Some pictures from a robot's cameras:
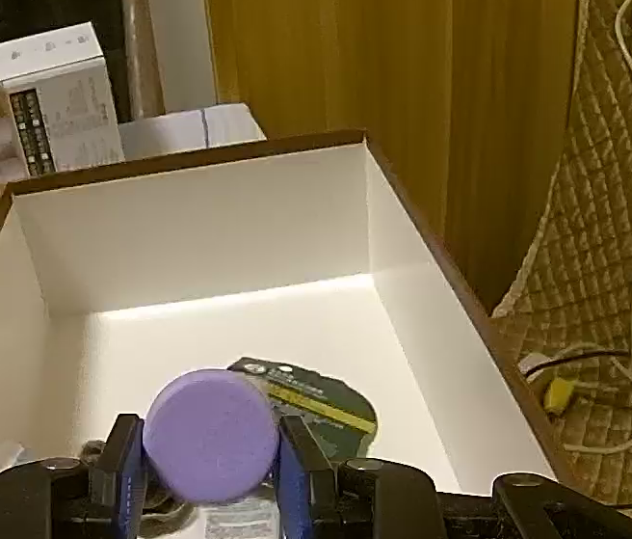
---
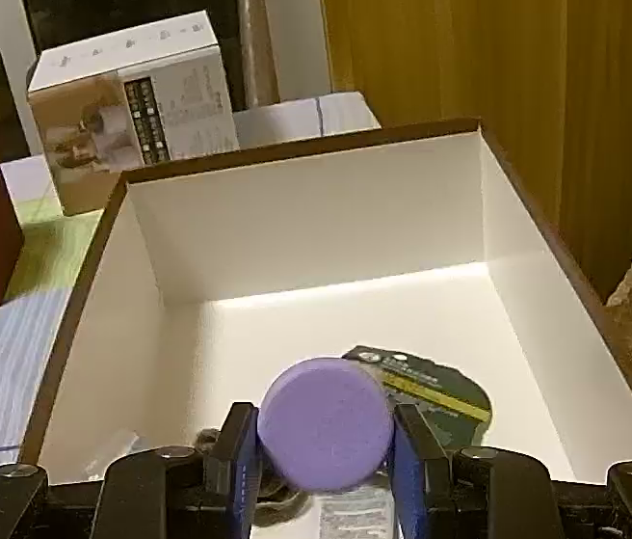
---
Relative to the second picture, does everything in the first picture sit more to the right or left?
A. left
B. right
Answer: A
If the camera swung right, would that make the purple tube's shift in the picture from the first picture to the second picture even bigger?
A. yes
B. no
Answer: B
